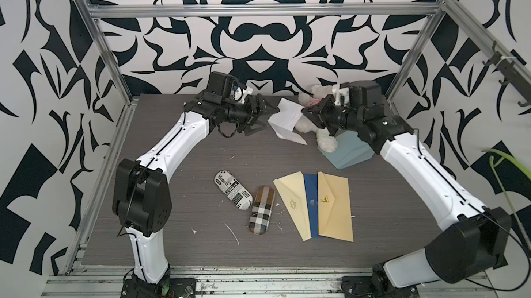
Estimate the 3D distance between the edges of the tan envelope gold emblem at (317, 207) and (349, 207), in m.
0.114
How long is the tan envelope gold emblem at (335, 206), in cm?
20.6
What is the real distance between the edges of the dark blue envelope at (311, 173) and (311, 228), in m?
0.184
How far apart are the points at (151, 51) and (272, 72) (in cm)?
49.5
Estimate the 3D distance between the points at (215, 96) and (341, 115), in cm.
31.1
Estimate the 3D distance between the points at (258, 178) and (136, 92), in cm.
67.8
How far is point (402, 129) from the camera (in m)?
0.563
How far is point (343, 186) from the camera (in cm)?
96.0
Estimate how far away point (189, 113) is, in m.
0.623
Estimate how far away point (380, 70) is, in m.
1.177
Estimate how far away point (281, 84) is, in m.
1.222
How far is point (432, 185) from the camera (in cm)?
47.0
